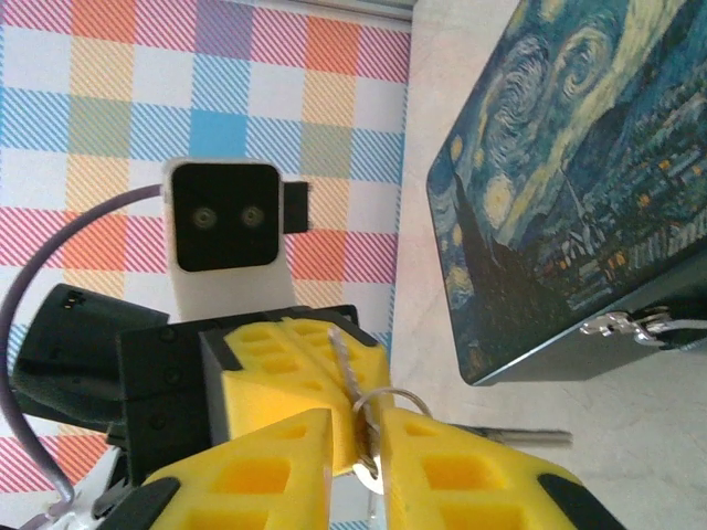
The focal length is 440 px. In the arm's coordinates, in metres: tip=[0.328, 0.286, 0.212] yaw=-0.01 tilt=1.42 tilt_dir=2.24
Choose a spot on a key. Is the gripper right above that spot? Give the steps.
Key: at (348, 370)
Where the gripper would land: right of the image
Offset right in the image ≈ -0.016 m
Offset up in the image ≈ 0.016 m
Image right, in the arm's axes = (cos(yaw), sin(yaw)) = (cos(-0.01), sin(-0.01)) = (1.000, -0.010)
Image up, in the arm's axes = (-sin(yaw), cos(yaw)) = (0.010, 1.000)
Move = offset right * image right + offset up * image up = -0.016 * (1.000, -0.010) + 0.016 * (0.010, 1.000) = (-0.016, 0.016) m
Target = tip + move = (0.328, 0.286) + (-0.016, 0.016) = (0.312, 0.302) m
Distance to move = sqrt((-0.016)^2 + 0.016^2) = 0.023 m
Lined up (within 0.02 m)? 0.023 >= 0.02, so no
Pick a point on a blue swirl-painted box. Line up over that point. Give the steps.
Blue swirl-painted box: at (552, 166)
Where the gripper would land: right of the image
Offset right in the image ≈ -0.046 m
Offset up in the image ≈ 0.122 m
Image right, in the arm's axes = (cos(yaw), sin(yaw)) = (cos(-0.01), sin(-0.01)) = (1.000, -0.010)
Image up, in the arm's axes = (-sin(yaw), cos(yaw)) = (0.010, 1.000)
Move = offset right * image right + offset up * image up = -0.046 * (1.000, -0.010) + 0.122 * (0.010, 1.000) = (-0.045, 0.122) m
Target = tip + move = (0.328, 0.286) + (-0.045, 0.122) = (0.283, 0.408) m
Distance to move = sqrt((-0.045)^2 + 0.122^2) = 0.130 m
Lined up to begin with (within 0.02 m)? 0.130 >= 0.02, so no
